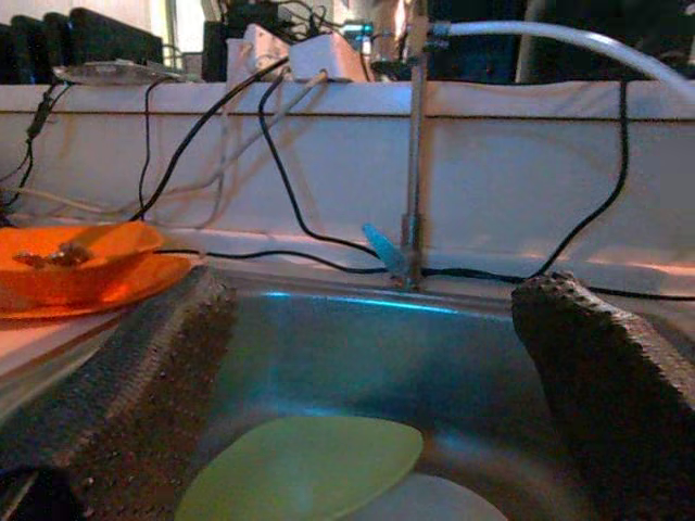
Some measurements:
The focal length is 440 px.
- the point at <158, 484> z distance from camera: 6.3 cm
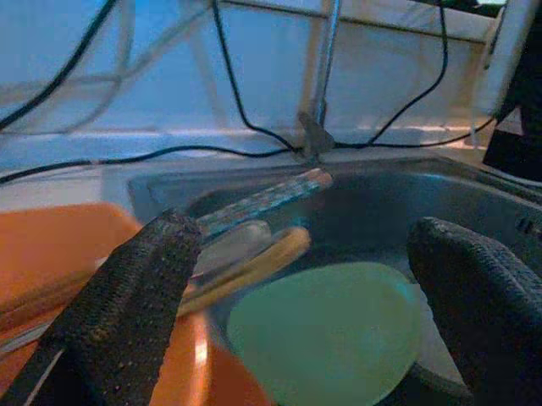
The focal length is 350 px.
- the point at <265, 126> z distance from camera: 50.9 cm
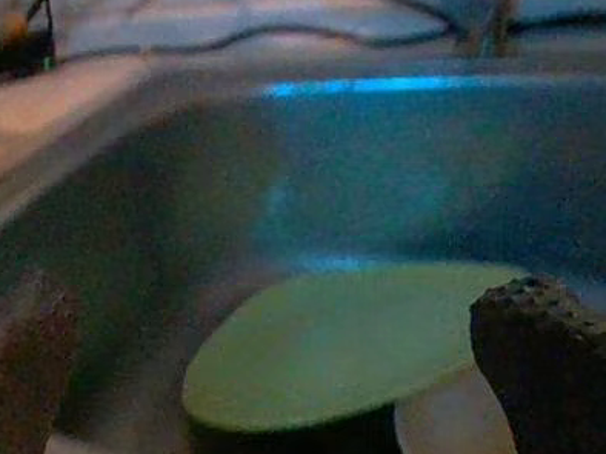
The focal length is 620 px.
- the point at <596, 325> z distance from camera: 8.2 cm
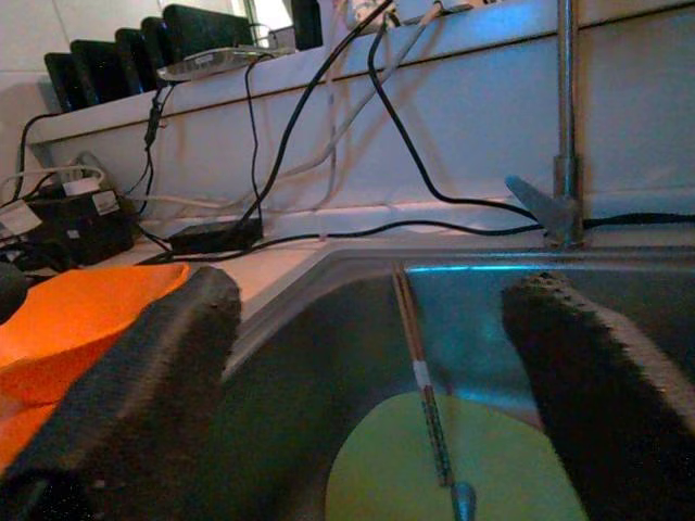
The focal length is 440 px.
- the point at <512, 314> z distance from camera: 9.9 cm
